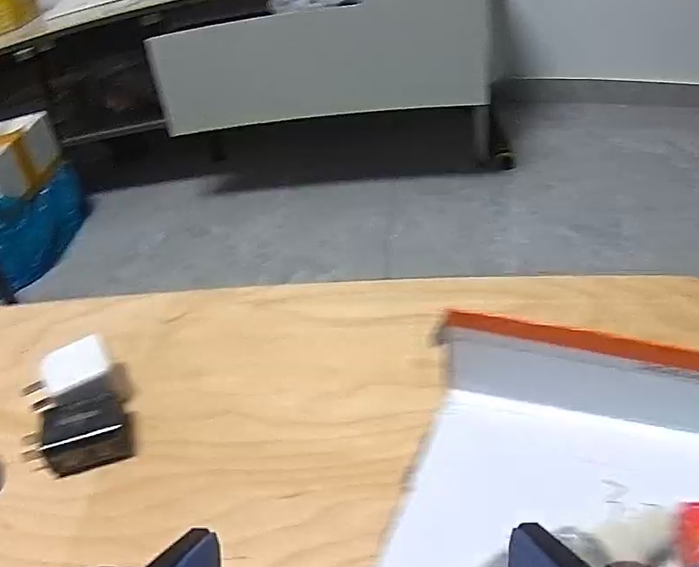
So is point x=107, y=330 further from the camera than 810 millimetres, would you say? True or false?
false
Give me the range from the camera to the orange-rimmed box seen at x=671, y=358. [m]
It's 0.268 metres away.
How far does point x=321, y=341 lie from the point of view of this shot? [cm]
I'd say 37.7 centimetres.
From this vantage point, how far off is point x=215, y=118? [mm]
Estimated at 1273 millimetres.
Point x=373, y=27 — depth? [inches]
45.5 inches.
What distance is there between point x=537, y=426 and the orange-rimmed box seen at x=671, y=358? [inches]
Around 2.8 inches.
